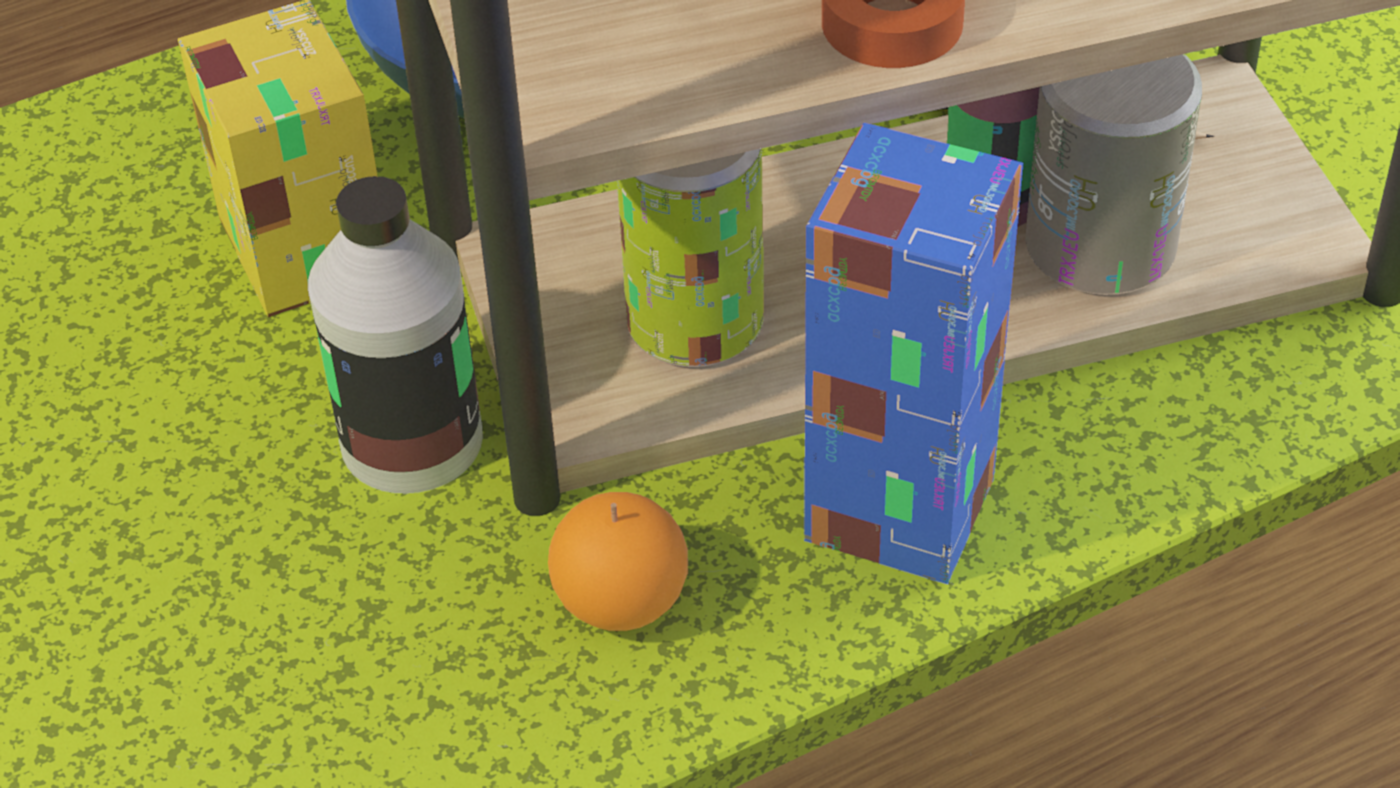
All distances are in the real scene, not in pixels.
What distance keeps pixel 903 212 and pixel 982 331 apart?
69mm

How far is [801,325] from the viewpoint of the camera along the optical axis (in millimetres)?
1209

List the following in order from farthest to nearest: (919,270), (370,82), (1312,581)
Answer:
(1312,581) → (370,82) → (919,270)

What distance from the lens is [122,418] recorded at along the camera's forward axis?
1.204m

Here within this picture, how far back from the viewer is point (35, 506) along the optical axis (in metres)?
1.168

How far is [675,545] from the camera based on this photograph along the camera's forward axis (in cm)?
108.6

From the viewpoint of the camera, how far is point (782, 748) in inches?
42.73

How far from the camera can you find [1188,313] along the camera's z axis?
1.208 metres

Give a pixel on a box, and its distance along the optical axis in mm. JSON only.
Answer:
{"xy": [277, 141], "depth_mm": 1171}

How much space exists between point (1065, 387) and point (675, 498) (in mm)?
197

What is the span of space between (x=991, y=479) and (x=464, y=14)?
0.360 metres

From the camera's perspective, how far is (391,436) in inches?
44.80

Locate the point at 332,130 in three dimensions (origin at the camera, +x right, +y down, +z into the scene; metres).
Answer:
(-0.173, -0.124, 1.181)

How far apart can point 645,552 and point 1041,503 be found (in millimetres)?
197

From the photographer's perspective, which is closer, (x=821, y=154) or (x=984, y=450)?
(x=984, y=450)

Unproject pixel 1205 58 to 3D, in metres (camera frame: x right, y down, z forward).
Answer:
(0.268, -0.178, 1.333)

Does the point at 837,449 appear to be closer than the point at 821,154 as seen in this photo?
Yes

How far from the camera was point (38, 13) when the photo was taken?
277.5cm
